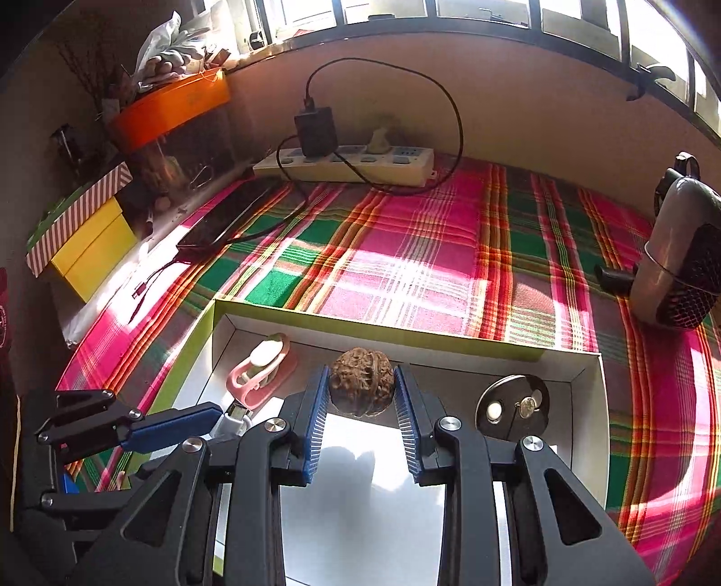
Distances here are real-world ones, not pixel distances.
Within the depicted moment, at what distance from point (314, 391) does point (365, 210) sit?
0.724ft

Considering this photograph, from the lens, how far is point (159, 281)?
25.9cm

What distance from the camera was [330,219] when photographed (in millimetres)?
273

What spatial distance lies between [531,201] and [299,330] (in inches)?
11.53

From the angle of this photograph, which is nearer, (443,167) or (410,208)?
(410,208)

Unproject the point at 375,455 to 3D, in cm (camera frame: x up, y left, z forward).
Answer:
(-8.0, -0.9, 13.0)

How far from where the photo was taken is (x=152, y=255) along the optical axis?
11.90 inches

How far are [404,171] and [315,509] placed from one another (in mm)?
320

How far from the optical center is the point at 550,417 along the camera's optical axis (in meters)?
0.122

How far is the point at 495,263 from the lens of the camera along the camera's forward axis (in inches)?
8.16

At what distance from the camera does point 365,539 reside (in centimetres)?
10.0

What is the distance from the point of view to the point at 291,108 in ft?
1.275

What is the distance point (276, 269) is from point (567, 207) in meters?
0.341

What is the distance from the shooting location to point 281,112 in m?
0.401

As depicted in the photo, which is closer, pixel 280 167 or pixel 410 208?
pixel 410 208

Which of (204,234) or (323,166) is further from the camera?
(323,166)

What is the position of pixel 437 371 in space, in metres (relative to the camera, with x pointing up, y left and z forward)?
(-0.040, -0.046, 0.153)

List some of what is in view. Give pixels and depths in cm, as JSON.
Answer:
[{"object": "walnut", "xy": [361, 383], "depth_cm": 10.5}, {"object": "dark disc", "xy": [514, 406], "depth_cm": 11.4}, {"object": "cloth", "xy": [419, 253], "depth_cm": 22.5}, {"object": "pink clip", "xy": [262, 372], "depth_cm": 14.8}, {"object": "tray", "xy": [406, 336], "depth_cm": 14.2}]
